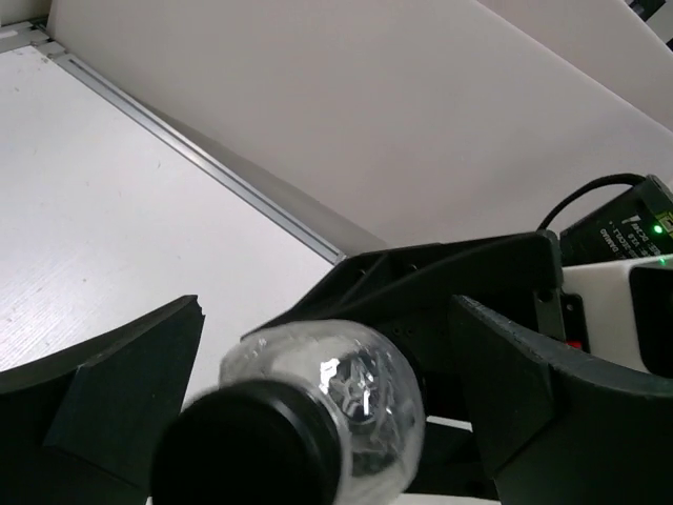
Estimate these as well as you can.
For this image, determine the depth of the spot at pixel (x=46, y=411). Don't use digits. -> seventy-two millimetres
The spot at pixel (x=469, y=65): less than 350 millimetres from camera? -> no
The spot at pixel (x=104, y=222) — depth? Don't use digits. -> five hundred forty-nine millimetres
